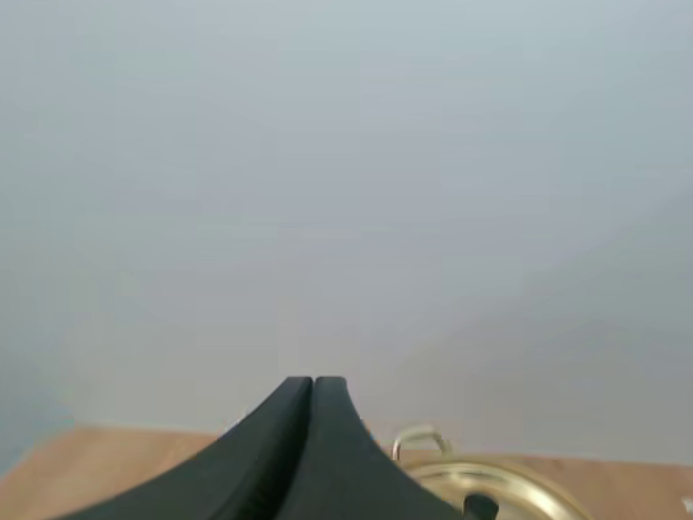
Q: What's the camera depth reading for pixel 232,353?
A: roughly 53.0 centimeters
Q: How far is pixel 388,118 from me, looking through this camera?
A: roughly 45.0 centimeters
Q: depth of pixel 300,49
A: roughly 44.1 centimeters
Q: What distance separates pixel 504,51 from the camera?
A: roughly 42.6 centimeters
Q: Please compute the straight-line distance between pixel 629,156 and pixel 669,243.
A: roughly 9.5 centimeters
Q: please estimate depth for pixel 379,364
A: roughly 51.8 centimeters
